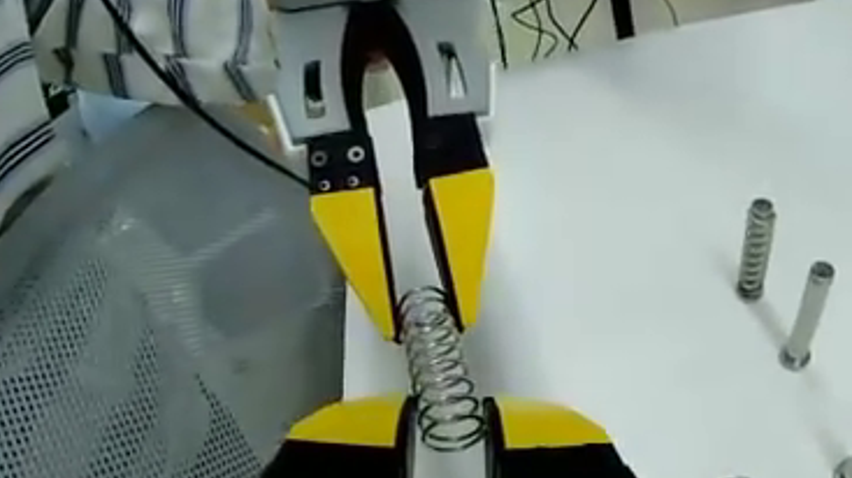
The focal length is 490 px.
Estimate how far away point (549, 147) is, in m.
0.432
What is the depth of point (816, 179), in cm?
28.4
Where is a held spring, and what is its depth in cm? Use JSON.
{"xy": [439, 365], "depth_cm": 12.6}
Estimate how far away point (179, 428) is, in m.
0.194
